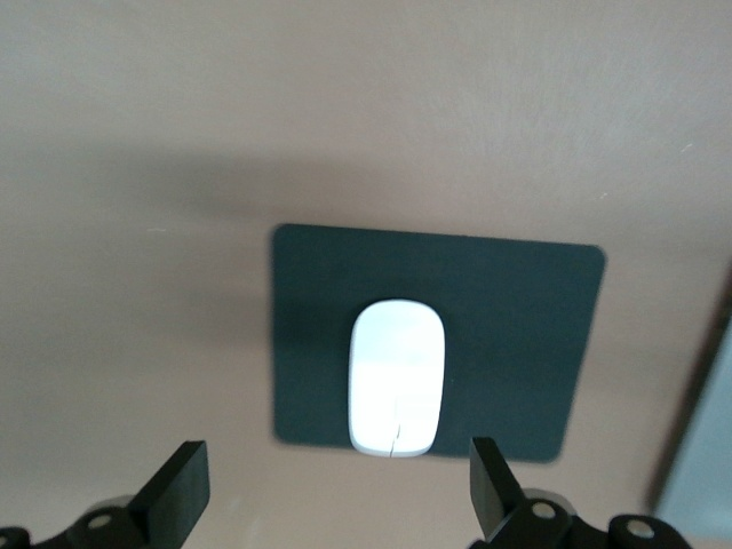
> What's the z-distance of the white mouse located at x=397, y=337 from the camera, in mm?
Approximately 284 millimeters.
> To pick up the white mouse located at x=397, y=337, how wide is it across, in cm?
Probably around 6.2 centimeters.
